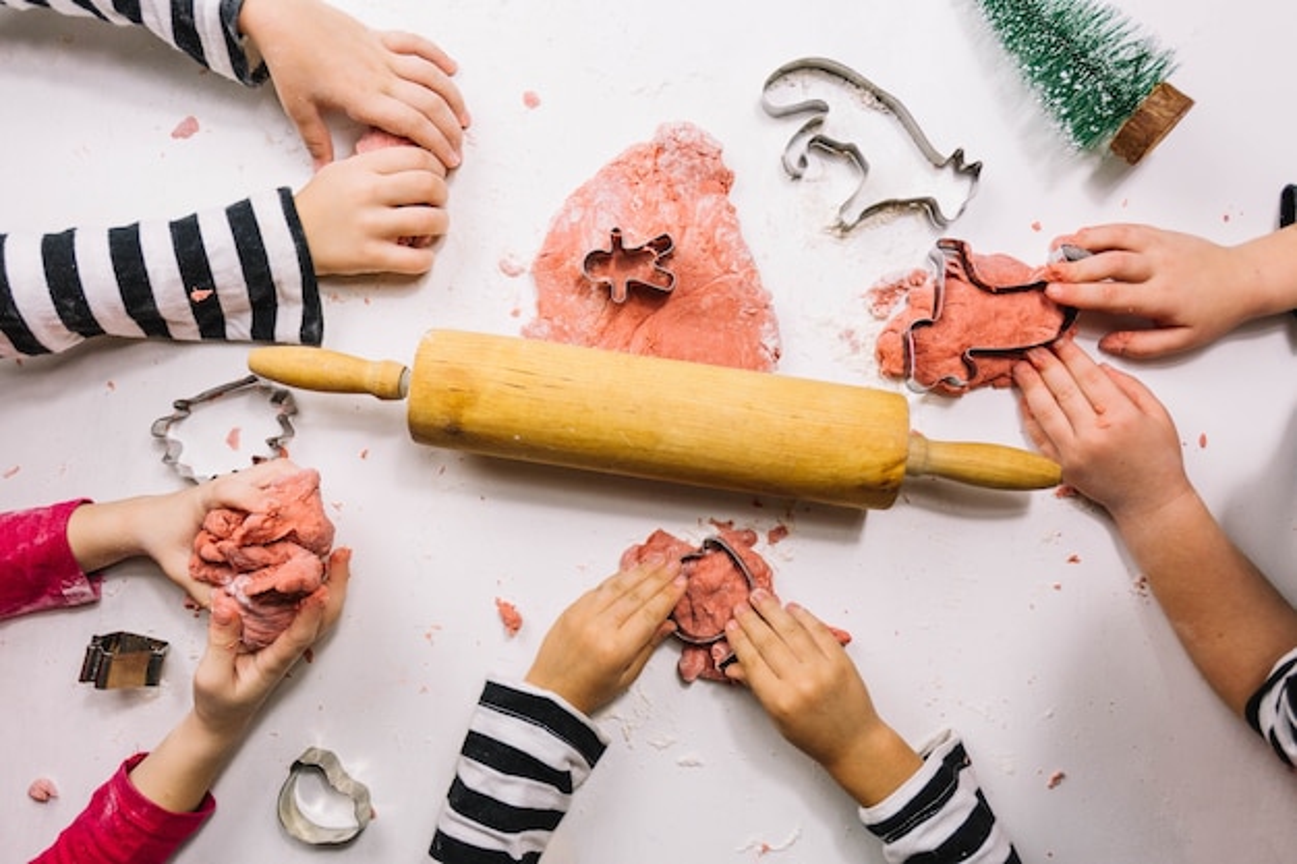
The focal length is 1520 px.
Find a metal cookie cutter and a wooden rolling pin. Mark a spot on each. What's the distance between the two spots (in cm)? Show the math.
Metal cookie cutter: at (854, 152), depth ≈ 83.9 cm
Wooden rolling pin: at (659, 417), depth ≈ 77.0 cm
Offset in the image plane ≈ 18.2 cm
Depth offset = 83.9 − 77.0 = 6.9 cm
Distance = √(offset in the image plane² + depth offset²) = √(18.2² + 6.9²) = 19.5 cm
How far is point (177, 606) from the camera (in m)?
0.836
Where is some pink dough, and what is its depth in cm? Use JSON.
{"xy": [697, 260], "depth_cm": 82.8}
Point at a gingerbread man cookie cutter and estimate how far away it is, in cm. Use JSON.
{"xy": [630, 264], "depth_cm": 82.4}
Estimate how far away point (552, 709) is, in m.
0.794
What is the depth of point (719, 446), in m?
0.771
